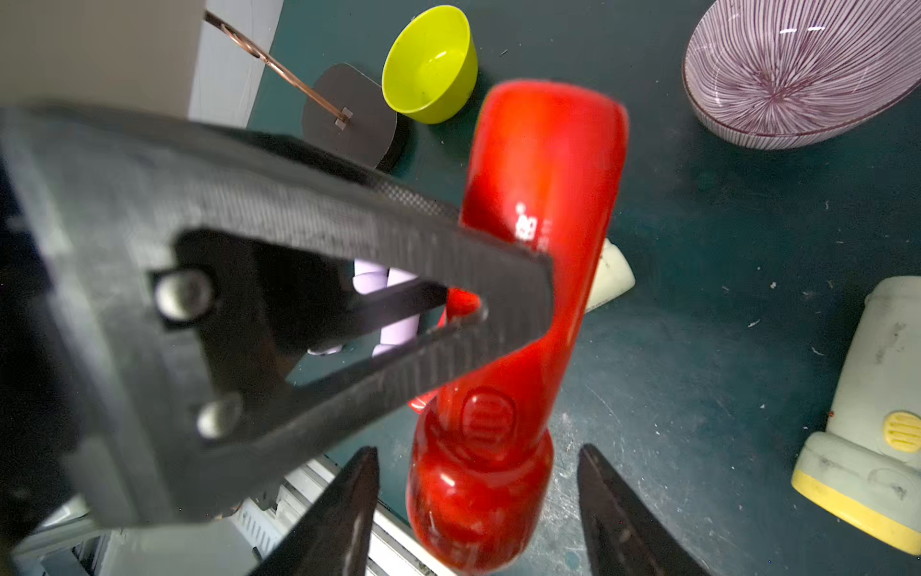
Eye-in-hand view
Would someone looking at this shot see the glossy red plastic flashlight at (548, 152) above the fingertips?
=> Yes
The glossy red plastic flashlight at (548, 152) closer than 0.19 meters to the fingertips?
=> Yes
